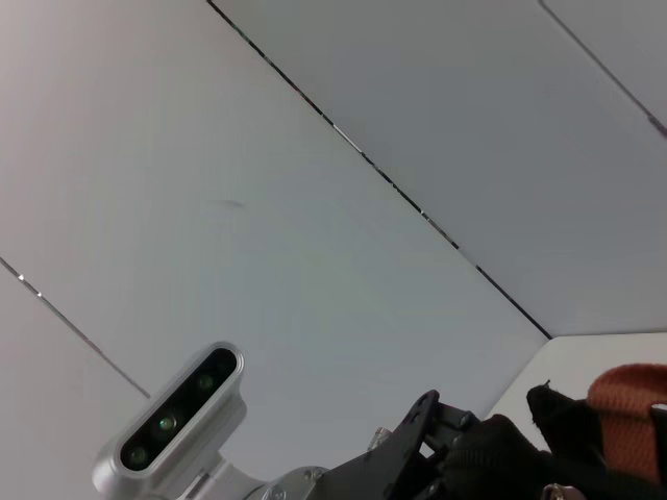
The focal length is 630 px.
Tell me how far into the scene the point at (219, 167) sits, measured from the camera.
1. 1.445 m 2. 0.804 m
2
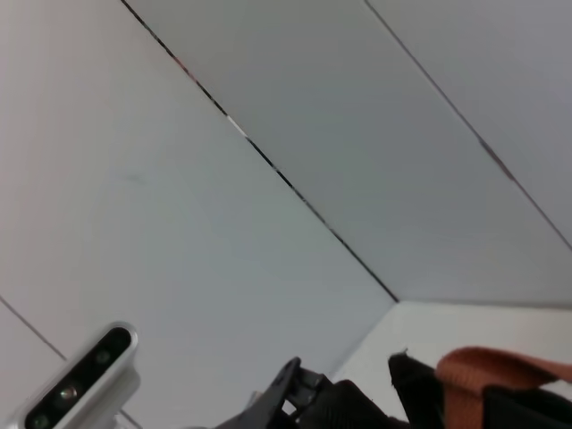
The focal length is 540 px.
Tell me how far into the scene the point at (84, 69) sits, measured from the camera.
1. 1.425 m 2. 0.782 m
2
